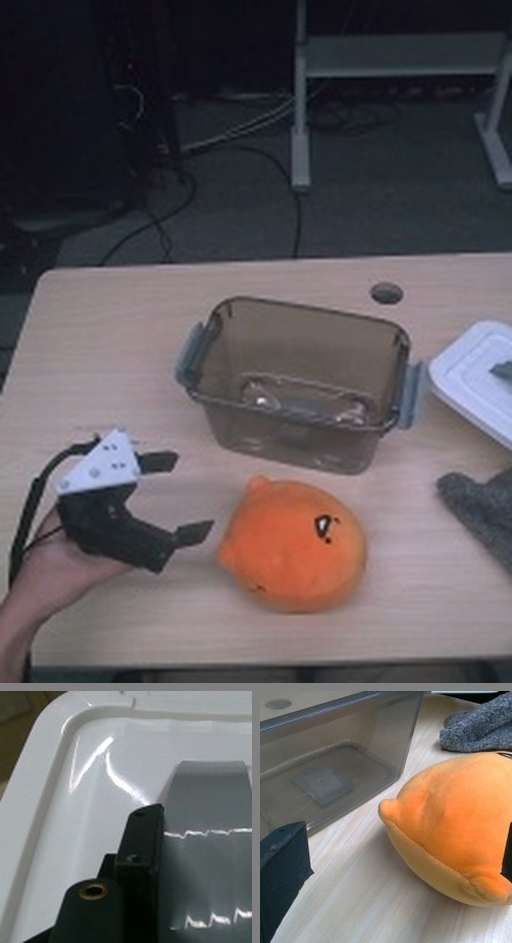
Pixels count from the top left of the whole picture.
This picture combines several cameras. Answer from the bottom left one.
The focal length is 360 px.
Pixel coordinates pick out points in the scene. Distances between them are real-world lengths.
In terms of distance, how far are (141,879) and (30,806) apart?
0.073m

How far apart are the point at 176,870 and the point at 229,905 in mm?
14

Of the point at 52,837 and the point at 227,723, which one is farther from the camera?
the point at 227,723

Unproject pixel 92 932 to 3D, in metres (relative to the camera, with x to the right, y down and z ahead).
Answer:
(-0.005, 0.018, 0.059)

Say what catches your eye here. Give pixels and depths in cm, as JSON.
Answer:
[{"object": "lid", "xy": [90, 774], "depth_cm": 16.3}]

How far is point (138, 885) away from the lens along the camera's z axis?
0.072 m

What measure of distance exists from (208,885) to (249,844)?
14mm

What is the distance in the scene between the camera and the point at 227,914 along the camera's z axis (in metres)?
0.074

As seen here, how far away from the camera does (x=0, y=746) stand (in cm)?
24.8

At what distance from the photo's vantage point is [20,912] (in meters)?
0.106

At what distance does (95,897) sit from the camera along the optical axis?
0.068 metres

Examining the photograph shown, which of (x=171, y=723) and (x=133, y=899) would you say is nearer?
(x=133, y=899)

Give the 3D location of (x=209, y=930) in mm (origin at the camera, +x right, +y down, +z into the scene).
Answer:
(17, 23, 73)

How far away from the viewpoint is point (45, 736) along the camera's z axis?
167mm

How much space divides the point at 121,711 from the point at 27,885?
9.9cm

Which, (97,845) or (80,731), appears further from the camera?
(80,731)

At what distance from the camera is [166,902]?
78mm

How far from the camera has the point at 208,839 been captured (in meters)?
0.084
